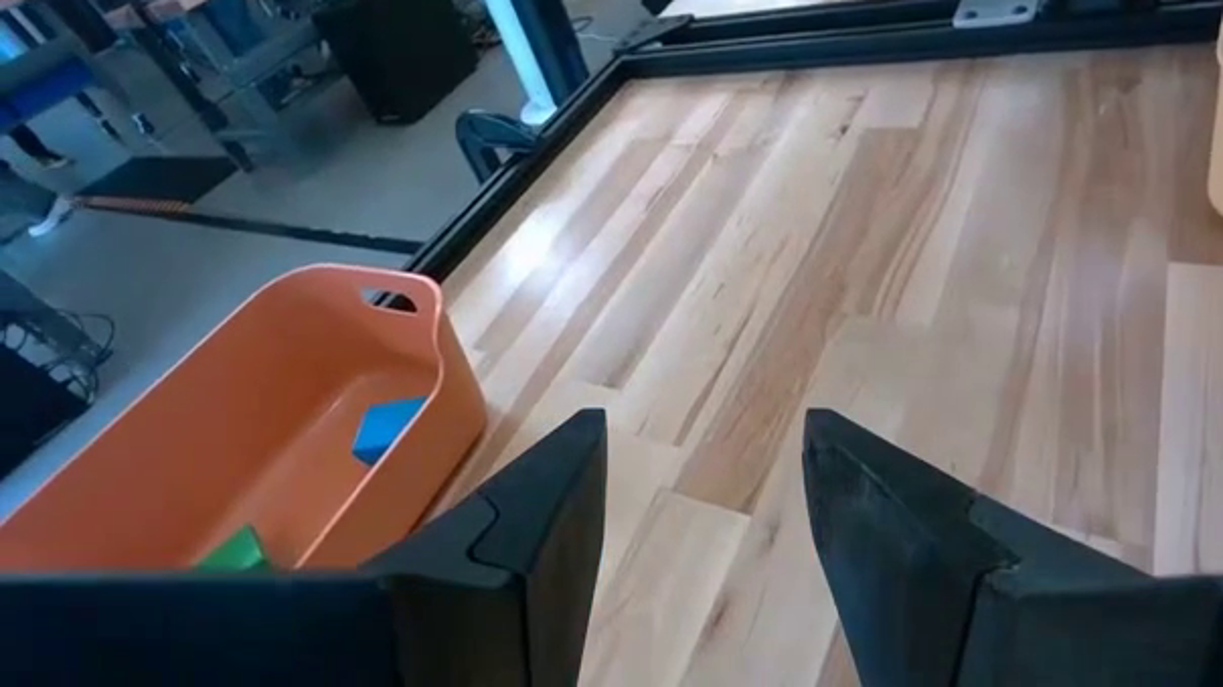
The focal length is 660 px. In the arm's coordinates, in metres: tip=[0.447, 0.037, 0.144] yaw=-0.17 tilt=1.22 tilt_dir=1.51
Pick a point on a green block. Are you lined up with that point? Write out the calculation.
Green block: pixel (246, 546)
Where the gripper would land, going straight down: below the picture
Offset right in the picture ≈ -0.251 m
Offset up in the picture ≈ 0.094 m
Picture right, in the arm's axes = (cos(yaw), sin(yaw)) = (cos(-0.17), sin(-0.17)) = (0.986, -0.169)
Picture up, in the arm's axes = (-sin(yaw), cos(yaw)) = (0.169, 0.986)
Move = offset right * picture right + offset up * picture up = -0.251 * (0.986, -0.169) + 0.094 * (0.169, 0.986) = (-0.232, 0.135) m
Goal = tip + move = (0.447, 0.037) + (-0.232, 0.135) = (0.215, 0.172) m
Length of the move = sqrt((-0.232)^2 + 0.135^2) = 0.268 m
Lined up (within 0.02 m)? 0.268 >= 0.02, so no
